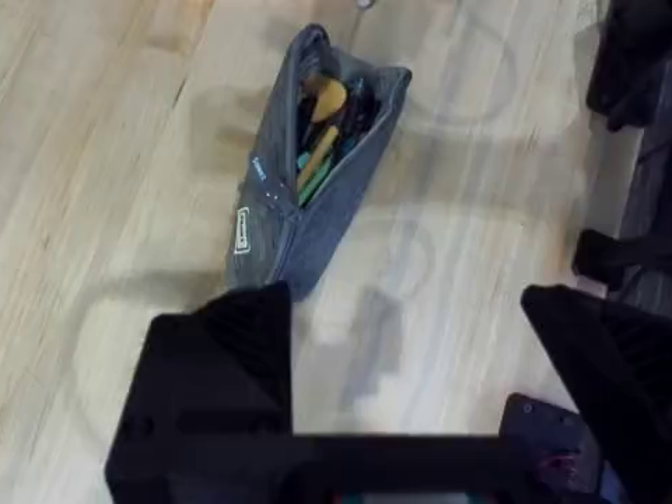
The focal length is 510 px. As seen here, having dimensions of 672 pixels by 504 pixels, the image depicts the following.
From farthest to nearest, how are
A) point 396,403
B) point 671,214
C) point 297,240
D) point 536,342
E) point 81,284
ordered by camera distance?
point 671,214 > point 536,342 > point 396,403 > point 81,284 > point 297,240

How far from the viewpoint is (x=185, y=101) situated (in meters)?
0.456

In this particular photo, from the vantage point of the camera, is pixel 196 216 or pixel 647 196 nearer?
pixel 196 216

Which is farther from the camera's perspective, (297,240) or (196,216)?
(196,216)

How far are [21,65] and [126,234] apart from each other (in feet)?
0.581

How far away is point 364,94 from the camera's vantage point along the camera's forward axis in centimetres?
45.0

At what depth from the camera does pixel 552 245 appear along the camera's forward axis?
0.516 metres

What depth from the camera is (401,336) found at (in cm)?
47.1

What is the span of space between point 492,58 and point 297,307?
31.9 cm

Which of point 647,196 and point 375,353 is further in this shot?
point 647,196

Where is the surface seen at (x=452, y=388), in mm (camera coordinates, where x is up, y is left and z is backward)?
(-125, -106, -475)

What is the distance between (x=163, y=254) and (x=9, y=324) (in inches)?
5.38

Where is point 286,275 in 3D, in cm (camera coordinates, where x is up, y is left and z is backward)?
(-1.8, 3.8, -38.7)

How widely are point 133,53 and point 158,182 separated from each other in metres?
0.122

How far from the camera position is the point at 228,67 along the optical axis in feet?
1.540

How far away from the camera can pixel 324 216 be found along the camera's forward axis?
1.279ft

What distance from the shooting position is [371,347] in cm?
46.4

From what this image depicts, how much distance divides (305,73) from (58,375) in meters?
0.334

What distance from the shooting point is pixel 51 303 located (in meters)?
0.409

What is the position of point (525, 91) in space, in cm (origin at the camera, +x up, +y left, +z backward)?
(16.1, -19.0, -53.3)

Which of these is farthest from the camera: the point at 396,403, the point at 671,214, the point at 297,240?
the point at 671,214

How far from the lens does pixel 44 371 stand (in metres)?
0.401

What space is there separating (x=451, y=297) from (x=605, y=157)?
221 millimetres
